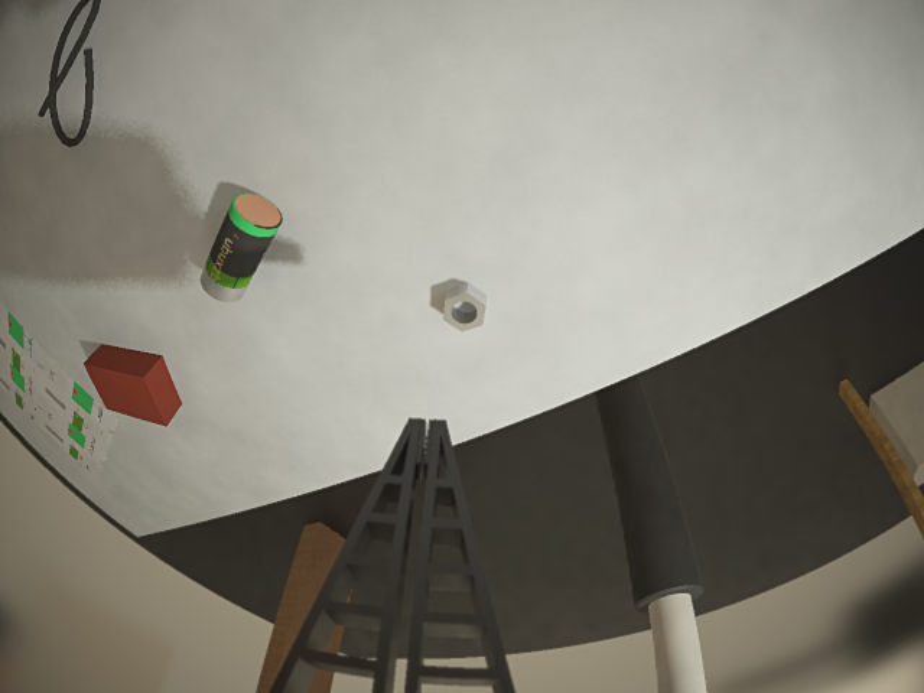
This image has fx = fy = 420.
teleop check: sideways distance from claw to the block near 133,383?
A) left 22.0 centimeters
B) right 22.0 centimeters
A
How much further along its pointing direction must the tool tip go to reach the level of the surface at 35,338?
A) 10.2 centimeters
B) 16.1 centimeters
A
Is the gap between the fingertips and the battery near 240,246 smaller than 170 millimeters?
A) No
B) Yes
B
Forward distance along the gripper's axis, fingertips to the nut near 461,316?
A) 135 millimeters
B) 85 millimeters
B
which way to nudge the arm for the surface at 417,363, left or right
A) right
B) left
B
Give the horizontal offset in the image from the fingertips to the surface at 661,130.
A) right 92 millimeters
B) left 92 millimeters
A
